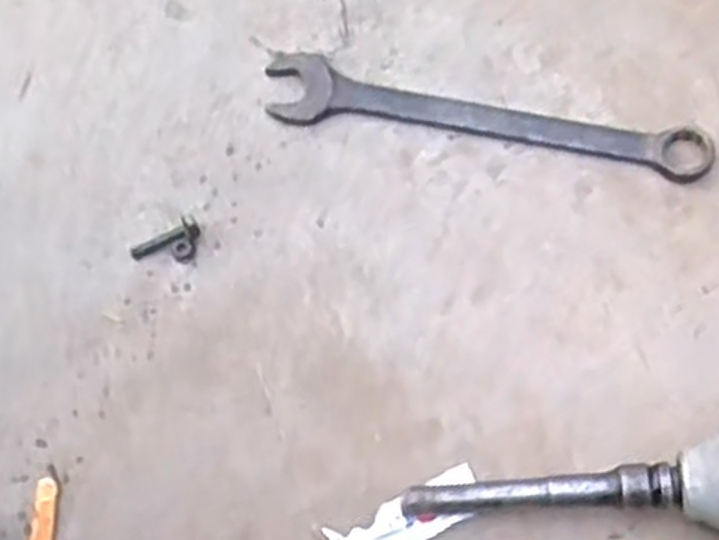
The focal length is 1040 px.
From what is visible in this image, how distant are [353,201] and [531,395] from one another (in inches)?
5.62

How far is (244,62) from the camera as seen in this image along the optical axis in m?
0.61

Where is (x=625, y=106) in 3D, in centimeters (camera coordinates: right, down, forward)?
(14.9, -9.1, 57.9)

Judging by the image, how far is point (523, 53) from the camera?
59.4cm

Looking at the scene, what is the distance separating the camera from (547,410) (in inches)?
20.50

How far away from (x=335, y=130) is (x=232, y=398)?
15.7 centimetres

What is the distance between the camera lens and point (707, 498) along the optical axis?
18.05 inches

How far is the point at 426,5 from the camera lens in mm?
612

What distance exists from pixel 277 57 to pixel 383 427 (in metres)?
0.22

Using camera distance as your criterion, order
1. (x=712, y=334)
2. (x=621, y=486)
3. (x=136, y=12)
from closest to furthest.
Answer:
(x=621, y=486)
(x=712, y=334)
(x=136, y=12)

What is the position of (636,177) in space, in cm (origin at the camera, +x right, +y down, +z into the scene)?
(15.0, -5.0, 56.0)

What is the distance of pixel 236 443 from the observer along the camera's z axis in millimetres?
531

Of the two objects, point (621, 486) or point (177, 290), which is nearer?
point (621, 486)

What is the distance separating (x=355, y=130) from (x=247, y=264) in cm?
9.4

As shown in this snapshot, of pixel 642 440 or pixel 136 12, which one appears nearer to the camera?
pixel 642 440

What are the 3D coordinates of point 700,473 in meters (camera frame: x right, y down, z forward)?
(0.156, 0.093, 0.463)

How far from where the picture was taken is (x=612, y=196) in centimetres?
55.7

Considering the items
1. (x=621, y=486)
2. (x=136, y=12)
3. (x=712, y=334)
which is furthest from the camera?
(x=136, y=12)

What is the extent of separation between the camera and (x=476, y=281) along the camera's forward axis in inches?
21.58

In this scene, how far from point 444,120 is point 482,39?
5.8 cm

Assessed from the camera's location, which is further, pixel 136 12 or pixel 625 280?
pixel 136 12

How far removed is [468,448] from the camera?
1.694ft

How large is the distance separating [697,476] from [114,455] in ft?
0.94
